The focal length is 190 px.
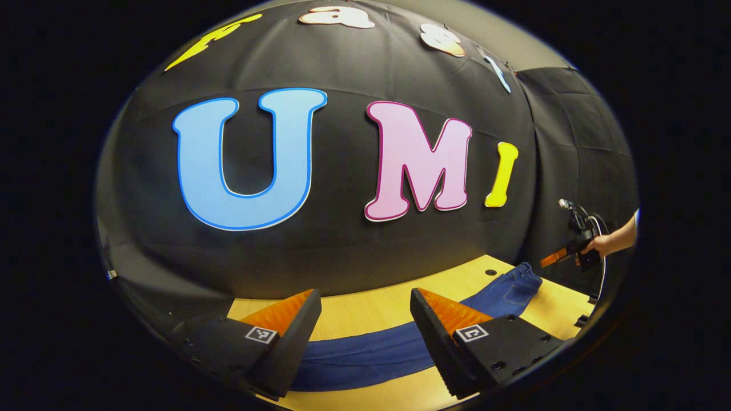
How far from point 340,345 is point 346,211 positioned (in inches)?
14.70

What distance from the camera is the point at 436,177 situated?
418mm

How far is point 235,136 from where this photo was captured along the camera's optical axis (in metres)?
0.249

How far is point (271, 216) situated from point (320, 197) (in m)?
0.109

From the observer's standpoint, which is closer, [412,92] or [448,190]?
[412,92]

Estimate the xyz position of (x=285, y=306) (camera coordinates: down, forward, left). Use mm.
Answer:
(77, 104, 57)

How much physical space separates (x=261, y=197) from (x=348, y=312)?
16.31 inches

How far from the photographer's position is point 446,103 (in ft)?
1.148

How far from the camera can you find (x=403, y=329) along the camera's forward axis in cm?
38.1

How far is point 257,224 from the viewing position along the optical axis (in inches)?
12.71

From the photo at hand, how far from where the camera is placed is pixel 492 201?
54.0 centimetres

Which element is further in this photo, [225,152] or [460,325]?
[225,152]

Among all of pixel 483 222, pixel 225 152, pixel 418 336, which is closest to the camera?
pixel 225 152

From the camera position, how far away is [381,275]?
1.646 feet

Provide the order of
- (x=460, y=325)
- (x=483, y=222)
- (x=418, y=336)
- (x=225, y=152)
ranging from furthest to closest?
(x=483, y=222) → (x=418, y=336) → (x=225, y=152) → (x=460, y=325)

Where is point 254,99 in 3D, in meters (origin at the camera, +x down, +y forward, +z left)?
(-0.241, 0.237, 0.210)

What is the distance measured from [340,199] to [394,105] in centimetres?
26.1

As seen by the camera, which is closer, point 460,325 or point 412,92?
point 460,325

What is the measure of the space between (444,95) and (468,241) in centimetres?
53.7

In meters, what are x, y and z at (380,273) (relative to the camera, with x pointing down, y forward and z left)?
(0.202, 0.495, -0.043)

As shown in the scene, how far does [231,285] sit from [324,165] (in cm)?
45.5

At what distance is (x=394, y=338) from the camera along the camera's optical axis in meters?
0.348

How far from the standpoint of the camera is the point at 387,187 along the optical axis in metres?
0.390
